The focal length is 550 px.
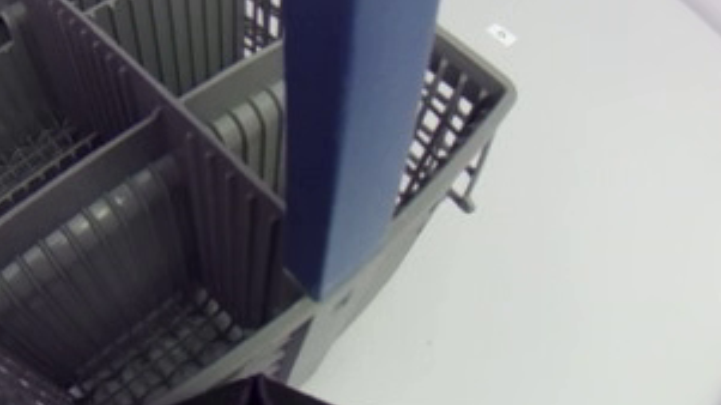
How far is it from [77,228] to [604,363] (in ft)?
0.76

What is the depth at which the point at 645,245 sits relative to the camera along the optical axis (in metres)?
0.28

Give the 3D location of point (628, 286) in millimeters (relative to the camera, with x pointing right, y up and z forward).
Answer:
(145, -41, 263)

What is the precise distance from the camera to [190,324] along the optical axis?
20.2 centimetres

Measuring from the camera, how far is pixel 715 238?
0.972 ft

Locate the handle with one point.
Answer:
[353,58]

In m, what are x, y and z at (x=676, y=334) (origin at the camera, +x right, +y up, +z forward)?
(0.175, -0.065, 0.254)

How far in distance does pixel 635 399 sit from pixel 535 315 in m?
0.07

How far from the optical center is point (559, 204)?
0.917 feet

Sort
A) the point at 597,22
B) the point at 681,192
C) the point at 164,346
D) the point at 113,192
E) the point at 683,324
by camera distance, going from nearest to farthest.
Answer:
the point at 113,192, the point at 164,346, the point at 683,324, the point at 681,192, the point at 597,22

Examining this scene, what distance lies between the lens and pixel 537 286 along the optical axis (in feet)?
0.82

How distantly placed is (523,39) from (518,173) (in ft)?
0.38

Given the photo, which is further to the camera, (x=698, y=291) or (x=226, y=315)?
(x=698, y=291)

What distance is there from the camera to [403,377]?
0.22 meters

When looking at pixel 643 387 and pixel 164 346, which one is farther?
pixel 643 387

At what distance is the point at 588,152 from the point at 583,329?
0.366 feet

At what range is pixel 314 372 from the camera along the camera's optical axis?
0.670ft

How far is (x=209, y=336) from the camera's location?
20.1 cm
